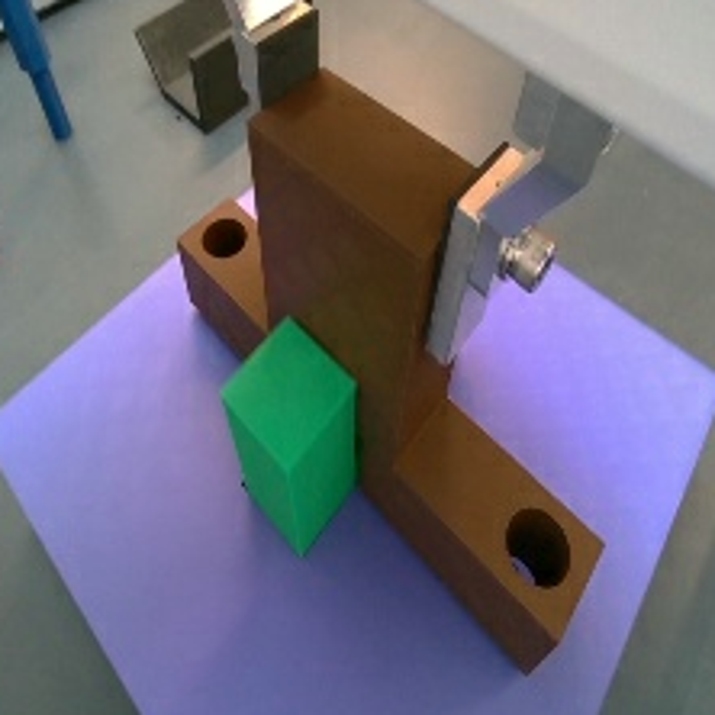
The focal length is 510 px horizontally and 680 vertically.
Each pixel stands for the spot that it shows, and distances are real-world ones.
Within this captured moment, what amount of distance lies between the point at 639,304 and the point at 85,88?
1.456ft

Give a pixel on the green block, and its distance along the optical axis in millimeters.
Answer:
(291, 429), 150 millimeters

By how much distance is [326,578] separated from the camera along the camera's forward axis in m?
0.183

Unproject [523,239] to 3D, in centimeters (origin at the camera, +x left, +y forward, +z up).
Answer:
(-3.6, 11.2, 1.9)

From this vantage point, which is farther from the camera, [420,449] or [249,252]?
[249,252]

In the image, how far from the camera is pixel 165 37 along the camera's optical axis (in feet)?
1.319

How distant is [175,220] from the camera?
0.343 m

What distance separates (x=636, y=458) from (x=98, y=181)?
363mm

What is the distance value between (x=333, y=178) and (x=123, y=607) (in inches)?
5.30

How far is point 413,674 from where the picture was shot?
0.556ft

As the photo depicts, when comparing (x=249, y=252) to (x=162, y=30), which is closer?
(x=249, y=252)

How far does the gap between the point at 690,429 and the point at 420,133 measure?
6.25 inches

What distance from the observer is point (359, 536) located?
0.624 feet

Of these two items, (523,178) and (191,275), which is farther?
(191,275)

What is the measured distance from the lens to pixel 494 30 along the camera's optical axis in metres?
0.071

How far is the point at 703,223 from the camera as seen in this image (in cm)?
35.2

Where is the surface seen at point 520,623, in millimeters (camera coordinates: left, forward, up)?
(-51, 161, -62)

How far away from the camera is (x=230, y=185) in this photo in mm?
361

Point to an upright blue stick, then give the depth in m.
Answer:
(30,49), 0.335 m
